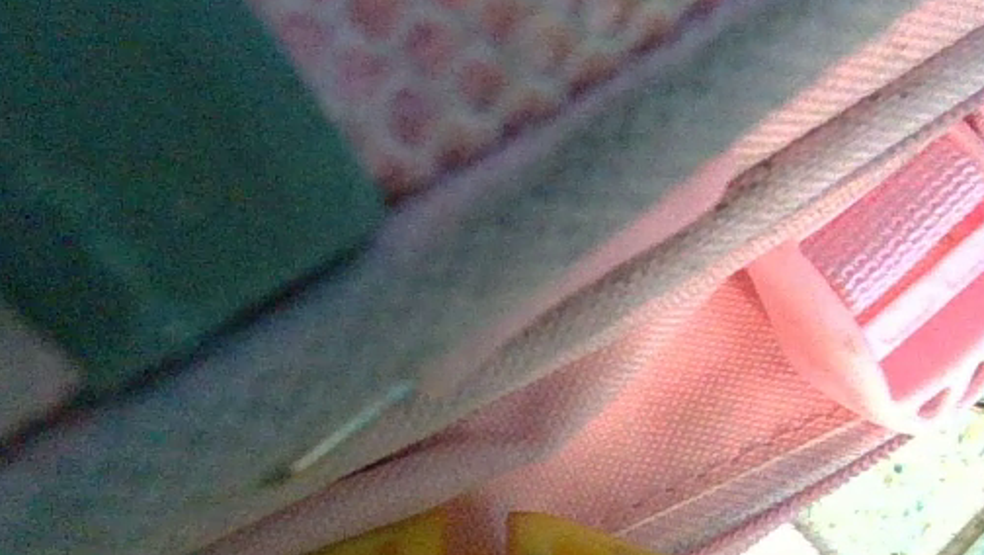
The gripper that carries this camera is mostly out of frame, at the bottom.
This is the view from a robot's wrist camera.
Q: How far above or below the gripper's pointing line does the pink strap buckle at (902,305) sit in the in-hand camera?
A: Up 32mm.
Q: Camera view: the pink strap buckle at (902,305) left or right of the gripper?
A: Right.
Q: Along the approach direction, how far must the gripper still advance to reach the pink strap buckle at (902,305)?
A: About 6mm.
